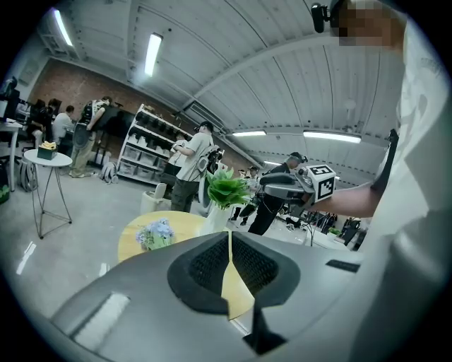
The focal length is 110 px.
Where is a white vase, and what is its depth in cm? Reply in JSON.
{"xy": [215, 223], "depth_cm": 31.5}
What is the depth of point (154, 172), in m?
2.64
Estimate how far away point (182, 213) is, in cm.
63.7
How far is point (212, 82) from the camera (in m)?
1.71
